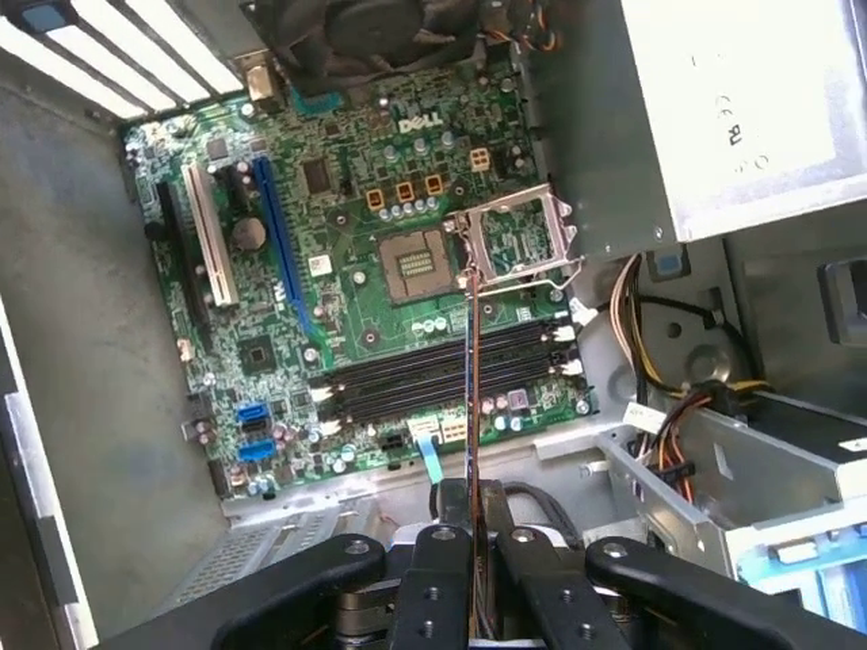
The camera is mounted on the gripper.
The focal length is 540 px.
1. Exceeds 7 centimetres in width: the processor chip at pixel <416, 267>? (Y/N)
N
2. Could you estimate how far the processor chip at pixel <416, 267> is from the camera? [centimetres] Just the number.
33.2
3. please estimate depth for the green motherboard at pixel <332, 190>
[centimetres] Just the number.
33.0
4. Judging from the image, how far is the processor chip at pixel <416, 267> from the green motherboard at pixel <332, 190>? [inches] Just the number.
2.8
